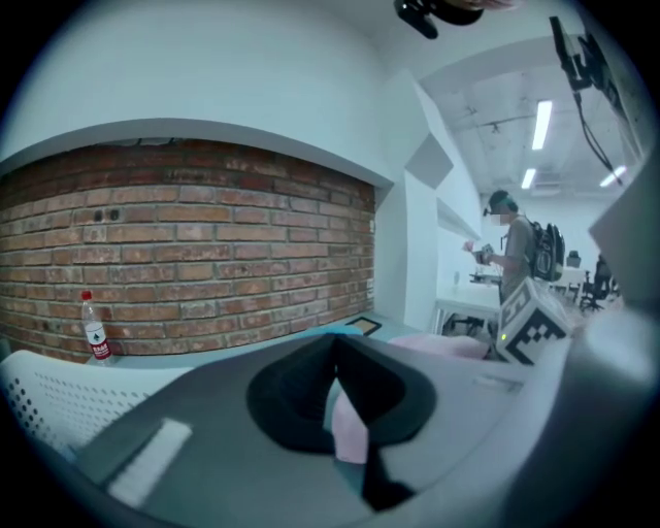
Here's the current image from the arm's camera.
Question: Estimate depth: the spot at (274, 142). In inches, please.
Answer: 15.8 inches

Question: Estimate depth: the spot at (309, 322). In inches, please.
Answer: 24.1 inches

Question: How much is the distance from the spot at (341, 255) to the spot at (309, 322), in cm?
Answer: 32.1 centimetres

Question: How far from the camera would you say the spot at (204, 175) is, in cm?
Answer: 36.9 centimetres

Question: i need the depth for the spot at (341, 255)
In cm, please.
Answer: 69.4 centimetres

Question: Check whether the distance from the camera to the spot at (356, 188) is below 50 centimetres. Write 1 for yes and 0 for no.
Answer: 0

